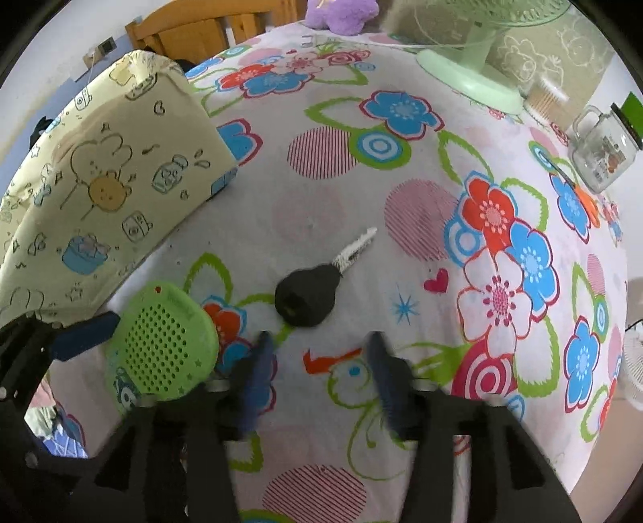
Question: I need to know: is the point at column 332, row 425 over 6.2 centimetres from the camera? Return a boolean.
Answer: true

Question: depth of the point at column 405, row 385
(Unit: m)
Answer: 0.078 metres

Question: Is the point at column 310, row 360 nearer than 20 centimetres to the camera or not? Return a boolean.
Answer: true

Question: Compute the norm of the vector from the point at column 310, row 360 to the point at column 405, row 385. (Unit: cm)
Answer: 5.9 centimetres

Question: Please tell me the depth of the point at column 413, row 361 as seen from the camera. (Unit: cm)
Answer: 12.3 centimetres

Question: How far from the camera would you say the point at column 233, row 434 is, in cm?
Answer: 6.9 centimetres

